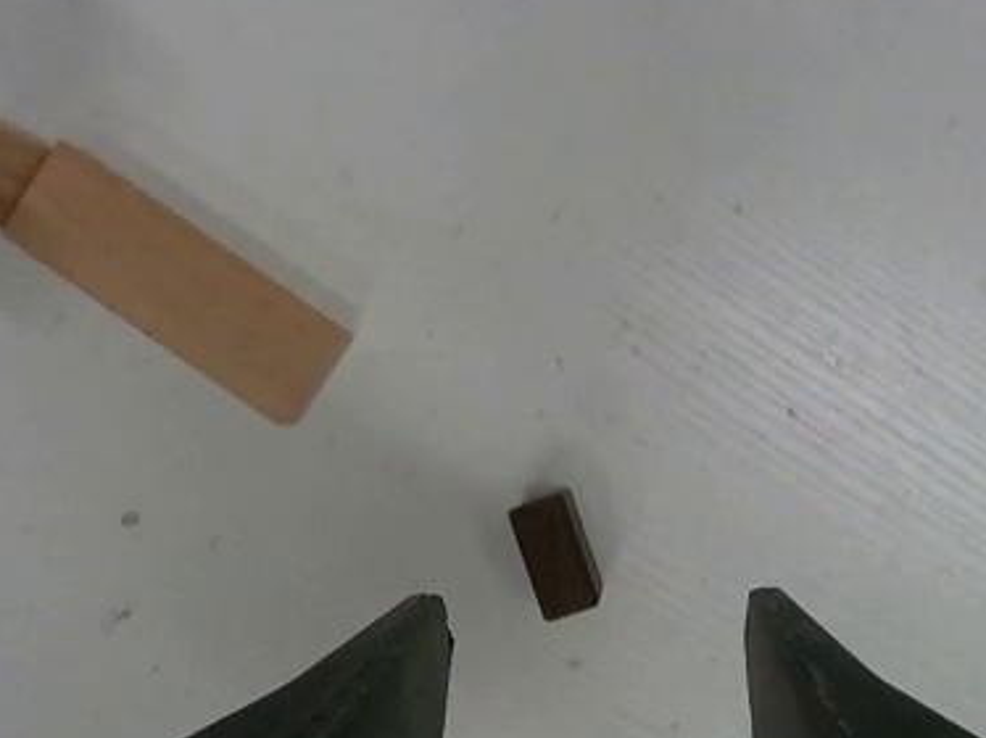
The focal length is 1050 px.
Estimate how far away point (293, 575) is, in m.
0.286
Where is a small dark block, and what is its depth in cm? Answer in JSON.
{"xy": [549, 525], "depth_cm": 26.4}
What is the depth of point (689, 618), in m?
0.286
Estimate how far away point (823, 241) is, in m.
0.281
